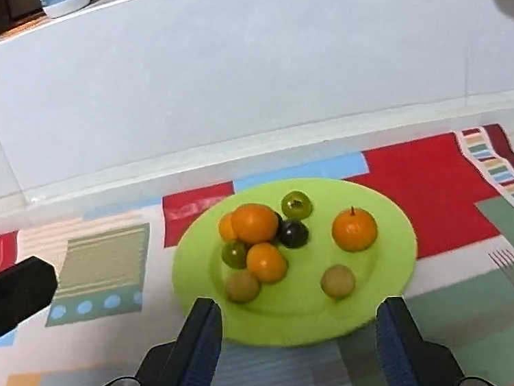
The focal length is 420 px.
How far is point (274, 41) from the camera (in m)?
0.44
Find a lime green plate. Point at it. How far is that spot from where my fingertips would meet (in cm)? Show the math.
Where the fingertips would meet: at (302, 311), depth: about 12.9 cm
Lime green plate: at (290, 312), depth: about 32.9 cm
Ahead = object depth - fingertip depth = 32.9 - 12.9 = 20.0 cm
Right of the fingertips: about -0.8 cm
Down from the fingertips: about 5.8 cm
Straight-line distance = sqrt(ahead^2 + right^2 + down^2) = sqrt(20.0^2 + (-0.8)^2 + 5.8^2) = 20.8 cm
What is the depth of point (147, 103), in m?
0.44
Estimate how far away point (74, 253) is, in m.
0.43
